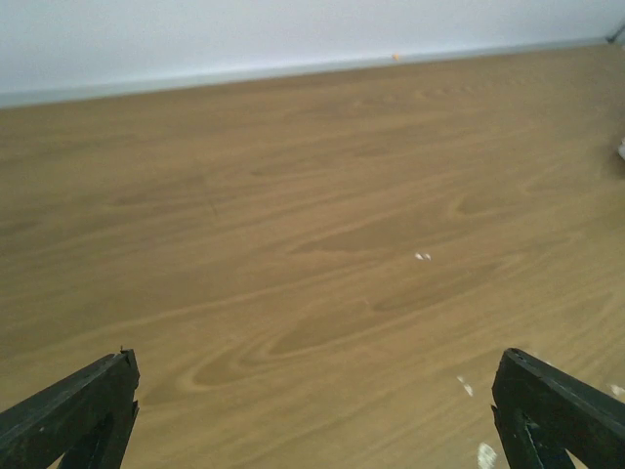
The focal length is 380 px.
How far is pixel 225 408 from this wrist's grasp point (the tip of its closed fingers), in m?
0.204

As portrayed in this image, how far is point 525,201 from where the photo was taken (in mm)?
442

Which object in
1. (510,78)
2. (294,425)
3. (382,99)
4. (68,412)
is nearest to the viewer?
(68,412)

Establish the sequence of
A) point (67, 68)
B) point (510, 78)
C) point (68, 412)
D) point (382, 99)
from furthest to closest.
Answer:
point (510, 78), point (382, 99), point (67, 68), point (68, 412)

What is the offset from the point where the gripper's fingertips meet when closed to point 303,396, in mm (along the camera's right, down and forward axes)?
(-7, 84, 190)

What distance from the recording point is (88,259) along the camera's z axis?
0.297m

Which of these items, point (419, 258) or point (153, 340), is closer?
point (153, 340)

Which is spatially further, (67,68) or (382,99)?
(382,99)

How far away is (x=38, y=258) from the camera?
28.9 centimetres

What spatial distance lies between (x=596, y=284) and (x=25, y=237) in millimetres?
540

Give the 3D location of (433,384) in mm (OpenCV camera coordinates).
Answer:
(100, 120, 313)

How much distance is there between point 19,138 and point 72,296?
0.162m

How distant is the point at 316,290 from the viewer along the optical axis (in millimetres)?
329

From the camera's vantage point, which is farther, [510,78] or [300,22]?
[510,78]

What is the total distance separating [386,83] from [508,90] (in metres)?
0.198

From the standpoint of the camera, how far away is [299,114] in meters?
0.424

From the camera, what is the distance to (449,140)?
18.23 inches

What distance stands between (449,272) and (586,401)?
0.315 m

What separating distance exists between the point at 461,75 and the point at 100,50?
450 mm

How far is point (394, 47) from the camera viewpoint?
0.516m

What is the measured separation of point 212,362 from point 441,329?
7.76 inches

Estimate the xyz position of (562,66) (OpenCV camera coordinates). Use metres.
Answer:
(0.408, -0.279, 0.616)

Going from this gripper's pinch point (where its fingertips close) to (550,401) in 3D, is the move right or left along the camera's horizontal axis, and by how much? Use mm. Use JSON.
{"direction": "right", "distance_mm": 44}

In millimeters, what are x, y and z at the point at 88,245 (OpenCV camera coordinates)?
(-177, 6, 302)

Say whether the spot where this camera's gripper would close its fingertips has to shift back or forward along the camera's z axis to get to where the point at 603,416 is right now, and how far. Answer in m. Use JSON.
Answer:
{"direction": "back", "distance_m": 0.033}

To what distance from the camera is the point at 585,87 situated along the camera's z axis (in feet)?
1.967

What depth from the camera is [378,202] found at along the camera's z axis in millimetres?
391
